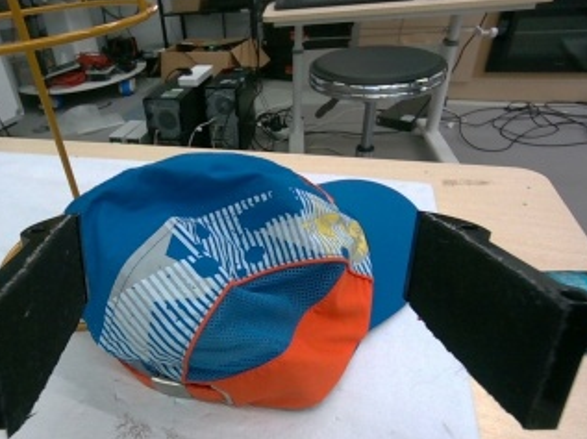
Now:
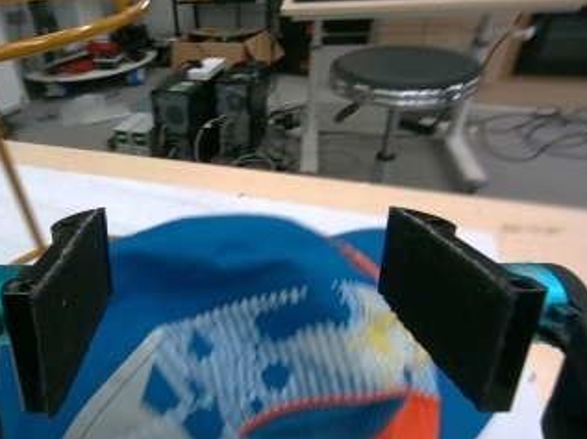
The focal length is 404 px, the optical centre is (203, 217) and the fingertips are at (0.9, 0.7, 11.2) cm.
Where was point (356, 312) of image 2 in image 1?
[306, 206]
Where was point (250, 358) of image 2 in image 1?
[236, 243]
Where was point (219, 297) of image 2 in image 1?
[212, 202]
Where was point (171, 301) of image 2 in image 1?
[179, 205]
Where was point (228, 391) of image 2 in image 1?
[222, 260]
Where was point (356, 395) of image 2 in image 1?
[308, 257]
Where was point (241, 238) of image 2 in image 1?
[226, 161]
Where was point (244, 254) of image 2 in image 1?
[229, 170]
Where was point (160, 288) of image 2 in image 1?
[173, 196]
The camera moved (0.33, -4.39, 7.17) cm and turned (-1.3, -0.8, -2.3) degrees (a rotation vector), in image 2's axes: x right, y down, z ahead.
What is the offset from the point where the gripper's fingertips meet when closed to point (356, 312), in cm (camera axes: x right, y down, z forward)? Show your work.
Same point in image 1: (306, 206)
Lens distortion: small
Without the rotation = (306, 206) rotated by (1.3, 0.8, 2.3) degrees = (313, 201)
Shift in y = 201 − 312 = -111 px
Pixels from centre = 201 − 217 = -16 px
Depth = (focal length × move down − pixels from centre × move ahead) ÷ shift = (404 × (-4.39) − (-16) × 7.17) ÷ (-111) = (-1773.56 − (-114.72)) ÷ (-111) = -1658.84 ÷ (-111) = 14.9 cm
Right of the camera = (x − centre x) × depth ÷ focal length = (356 − 203) × 14.9 ÷ 404 = 5.6 cm
Down from the camera = (y − centre y) × depth ÷ focal length = (312 − 217) × 14.9 ÷ 404 = 3.5 cm
Offset = (right, down, depth) − fingertips = (5.6, 3.5, 14.9) − (0.9, 0.7, 11.2) = (4.7, 2.8, 3.7) cm
Between the fingers? no
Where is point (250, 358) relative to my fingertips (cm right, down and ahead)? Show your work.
Same point in image 1: (236, 243)
Lens distortion: small
Without the rotation = (236, 243) rotated by (1.3, 0.8, 2.3) degrees = (241, 235)
Shift in y = 235 − 358 = -123 px
Pixels from centre = 235 − 217 = 18 px
Depth = (focal length × move down − pixels from centre × move ahead) ÷ shift = (404 × (-4.39) − 18 × 7.17) ÷ (-123) = (-1773.56 − 129.06) ÷ (-123) = -1902.62 ÷ (-123) = 15.5 cm
Right of the camera = (x − centre x) × depth ÷ focal length = (250 − 203) × 15.5 ÷ 404 = 1.8 cm
Down from the camera = (y − centre y) × depth ÷ focal length = (358 − 217) × 15.5 ÷ 404 = 5.4 cm
Offset = (right, down, depth) − fingertips = (1.8, 5.4, 15.5) − (0.9, 0.7, 11.2) = (0.9, 4.7, 4.3) cm
Between the fingers? no
